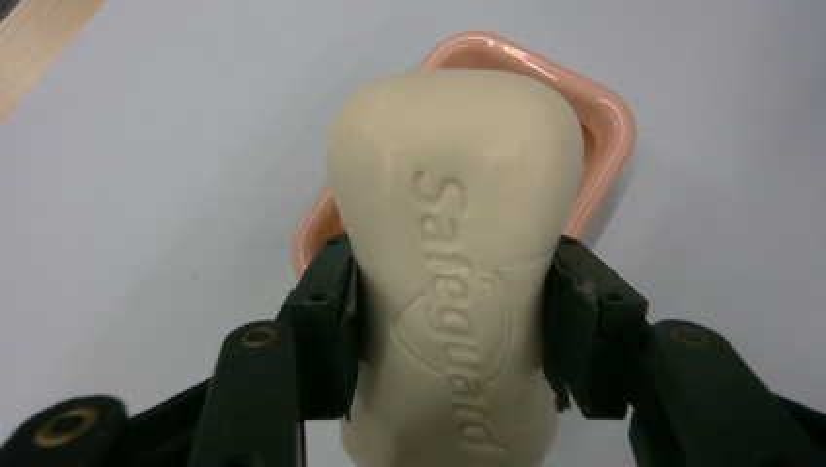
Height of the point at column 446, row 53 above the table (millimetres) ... 30
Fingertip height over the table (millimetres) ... 67
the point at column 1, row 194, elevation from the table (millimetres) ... 0
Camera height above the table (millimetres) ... 179
